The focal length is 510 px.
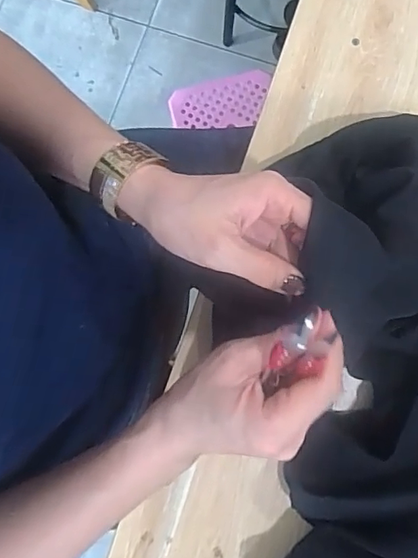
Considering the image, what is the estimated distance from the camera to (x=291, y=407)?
0.913ft

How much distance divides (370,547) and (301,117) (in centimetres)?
38.7

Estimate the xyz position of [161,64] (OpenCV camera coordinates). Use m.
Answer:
(-0.114, -0.579, 1.306)

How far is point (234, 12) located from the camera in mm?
1151

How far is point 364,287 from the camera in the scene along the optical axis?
1.017 feet

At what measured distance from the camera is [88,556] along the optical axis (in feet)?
4.436

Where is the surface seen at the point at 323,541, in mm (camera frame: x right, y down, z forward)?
(102, 208, 447)

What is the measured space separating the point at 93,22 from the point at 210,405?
1318 mm

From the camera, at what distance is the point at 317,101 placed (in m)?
0.495

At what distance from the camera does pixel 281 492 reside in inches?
19.89

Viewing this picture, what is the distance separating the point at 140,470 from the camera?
332 mm

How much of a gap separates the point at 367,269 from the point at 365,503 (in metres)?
0.223

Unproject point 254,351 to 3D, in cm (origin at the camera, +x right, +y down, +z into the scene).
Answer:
(3.0, 3.7, 30.1)

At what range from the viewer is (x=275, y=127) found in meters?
0.509

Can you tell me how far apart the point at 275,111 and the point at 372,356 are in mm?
262

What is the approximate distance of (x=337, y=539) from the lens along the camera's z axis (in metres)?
0.442
